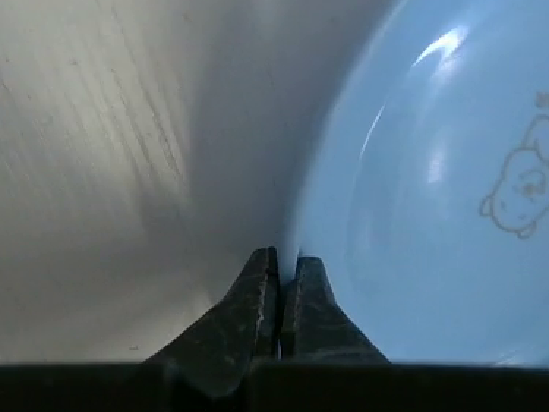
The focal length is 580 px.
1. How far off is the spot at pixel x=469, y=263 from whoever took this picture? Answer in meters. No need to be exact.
0.18 meters.
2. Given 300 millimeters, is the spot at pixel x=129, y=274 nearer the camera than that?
Yes.
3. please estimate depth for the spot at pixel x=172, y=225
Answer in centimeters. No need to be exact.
14 centimeters.
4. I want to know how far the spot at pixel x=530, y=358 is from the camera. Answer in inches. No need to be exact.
8 inches.
